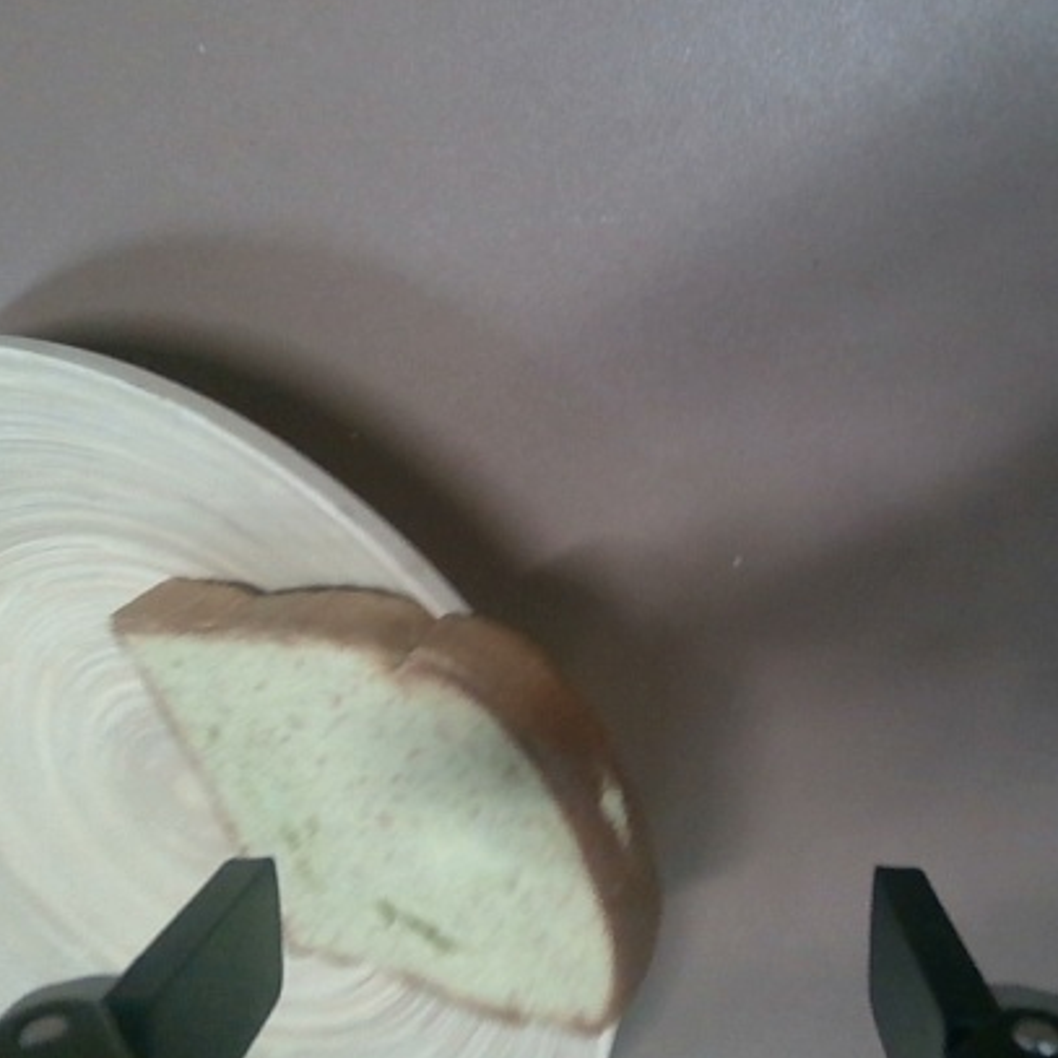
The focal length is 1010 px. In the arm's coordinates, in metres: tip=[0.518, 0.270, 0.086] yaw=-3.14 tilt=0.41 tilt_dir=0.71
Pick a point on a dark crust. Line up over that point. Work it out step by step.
Dark crust: pixel (484, 661)
Spot straight below the gripper: (721, 633)
Gap right in the picture: about -0.036 m
Gap up in the picture: about 0.015 m (as if seen from straight overhead; perspective puts the point's pixel below the landing spot)
Picture right, in the arm's axes = (cos(yaw), sin(yaw)) = (cos(-3.14), sin(-3.14)) = (-1.000, -0.002)
Picture up, in the arm's axes = (-sin(yaw), cos(yaw)) = (0.002, -1.000)
Move = gap right * picture right + gap up * picture up = -0.036 * (-1.000, -0.002) + 0.015 * (0.002, -1.000) = (0.036, -0.015) m
Goal = tip + move = (0.518, 0.270) + (0.036, -0.015) = (0.554, 0.255) m
Distance to move = sqrt(0.036^2 + (-0.015)^2) = 0.039 m
Lined up already (within 0.02 m)? 0.039 >= 0.02, so no
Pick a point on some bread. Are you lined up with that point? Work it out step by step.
Bread: pixel (427, 781)
Spot straight below the gripper: (721, 633)
Gap right in the picture: about -0.052 m
Gap up in the picture: about -0.017 m
Picture right, in the arm's axes = (cos(yaw), sin(yaw)) = (cos(-3.14), sin(-3.14)) = (-1.000, -0.002)
Picture up, in the arm's axes = (-sin(yaw), cos(yaw)) = (0.002, -1.000)
Move = gap right * picture right + gap up * picture up = -0.052 * (-1.000, -0.002) + (-0.017) * (0.002, -1.000) = (0.052, 0.017) m
Goal = tip + move = (0.518, 0.270) + (0.052, 0.017) = (0.570, 0.287) m
Distance to move = sqrt(0.052^2 + 0.017^2) = 0.055 m
Lined up (within 0.02 m)? 0.055 >= 0.02, so no
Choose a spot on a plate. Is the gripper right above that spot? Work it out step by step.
Plate: pixel (11, 817)
Spot straight below the gripper: (721, 633)
Gap right in the picture: about -0.242 m
Gap up in the picture: about -0.101 m
Picture right, in the arm's axes = (cos(yaw), sin(yaw)) = (cos(-3.14), sin(-3.14)) = (-1.000, -0.002)
Picture up, in the arm's axes = (-sin(yaw), cos(yaw)) = (0.002, -1.000)
Move = gap right * picture right + gap up * picture up = -0.242 * (-1.000, -0.002) + (-0.101) * (0.002, -1.000) = (0.242, 0.101) m
Goal = tip + move = (0.518, 0.270) + (0.242, 0.101) = (0.760, 0.371) m
Distance to move = sqrt(0.242^2 + 0.101^2) = 0.262 m
Lined up (within 0.02 m)? 0.262 >= 0.02, so no
